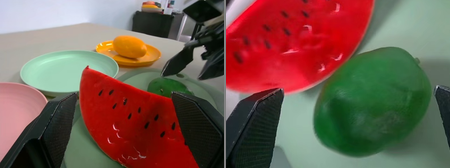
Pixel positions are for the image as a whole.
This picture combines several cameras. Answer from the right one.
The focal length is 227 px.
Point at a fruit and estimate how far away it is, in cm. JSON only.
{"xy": [376, 99], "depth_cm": 11.2}
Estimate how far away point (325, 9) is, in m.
0.174
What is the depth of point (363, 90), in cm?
11.4
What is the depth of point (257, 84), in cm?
16.9
